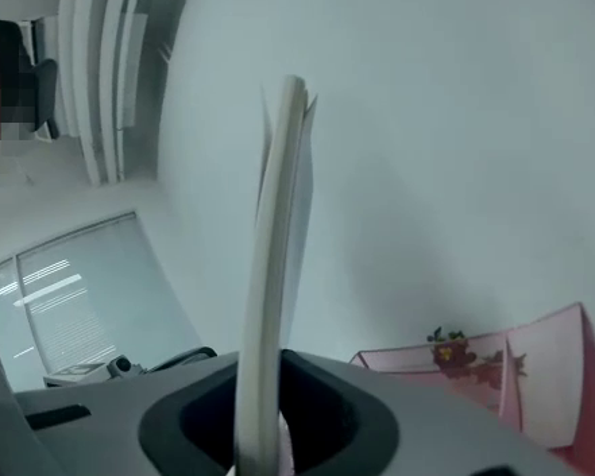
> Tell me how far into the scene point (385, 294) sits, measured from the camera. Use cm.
Approximately 51.1 cm
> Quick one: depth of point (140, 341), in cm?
Approximately 97.2 cm
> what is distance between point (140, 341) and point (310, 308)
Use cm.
Approximately 114.7 cm
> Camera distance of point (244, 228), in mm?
Approximately 809 mm
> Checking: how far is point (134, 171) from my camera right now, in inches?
Approximately 54.6 in
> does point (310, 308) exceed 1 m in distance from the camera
Nope
